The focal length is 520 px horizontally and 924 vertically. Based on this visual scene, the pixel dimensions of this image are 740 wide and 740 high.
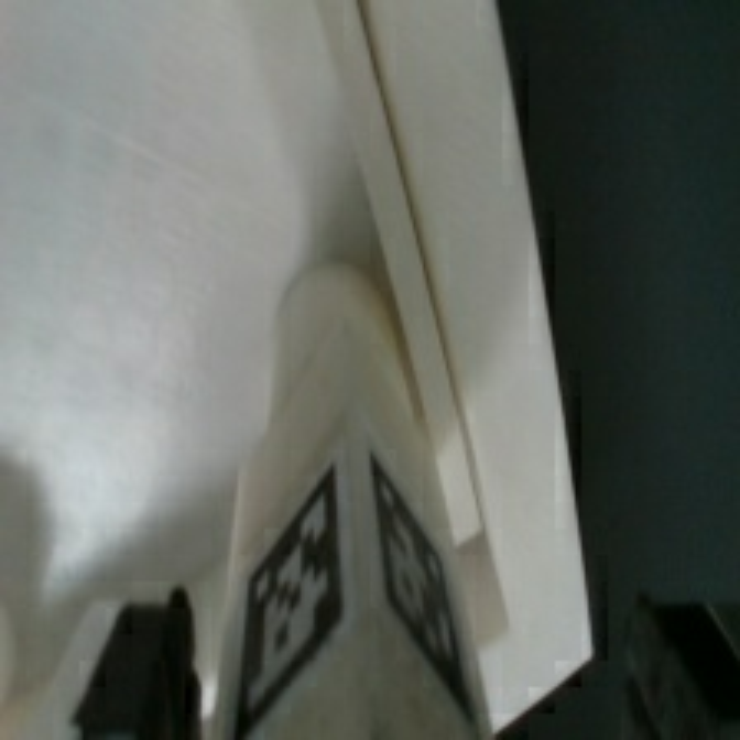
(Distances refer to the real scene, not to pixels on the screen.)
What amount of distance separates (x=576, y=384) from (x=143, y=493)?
0.411 feet

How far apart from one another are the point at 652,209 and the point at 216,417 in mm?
124

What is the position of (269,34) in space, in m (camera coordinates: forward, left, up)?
(0.117, 0.024, 0.042)

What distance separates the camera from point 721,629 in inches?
3.07

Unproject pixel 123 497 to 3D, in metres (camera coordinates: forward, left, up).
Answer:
(0.143, 0.069, -0.020)

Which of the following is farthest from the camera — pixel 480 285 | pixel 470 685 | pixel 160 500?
pixel 160 500

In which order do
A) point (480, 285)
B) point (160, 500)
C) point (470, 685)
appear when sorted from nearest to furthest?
point (470, 685) < point (480, 285) < point (160, 500)

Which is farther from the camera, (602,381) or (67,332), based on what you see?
(602,381)

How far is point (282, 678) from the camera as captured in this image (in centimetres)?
7.1

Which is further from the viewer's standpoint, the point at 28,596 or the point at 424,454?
the point at 28,596

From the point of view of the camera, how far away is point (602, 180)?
0.140 metres

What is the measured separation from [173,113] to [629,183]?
117mm

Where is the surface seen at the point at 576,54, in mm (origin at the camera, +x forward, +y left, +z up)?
(130, -50, 43)

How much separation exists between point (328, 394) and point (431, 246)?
0.030m

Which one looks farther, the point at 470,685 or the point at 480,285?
the point at 480,285

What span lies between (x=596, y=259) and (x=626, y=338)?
0.019m

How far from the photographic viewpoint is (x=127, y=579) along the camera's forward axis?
5.93 inches

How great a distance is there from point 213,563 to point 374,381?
3.08 inches

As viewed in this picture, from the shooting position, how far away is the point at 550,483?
0.128 m

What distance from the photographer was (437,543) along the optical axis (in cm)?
9.5

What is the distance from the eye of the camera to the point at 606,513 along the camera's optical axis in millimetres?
171

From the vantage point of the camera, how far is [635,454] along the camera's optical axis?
0.546 ft

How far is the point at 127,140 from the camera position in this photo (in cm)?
11.9
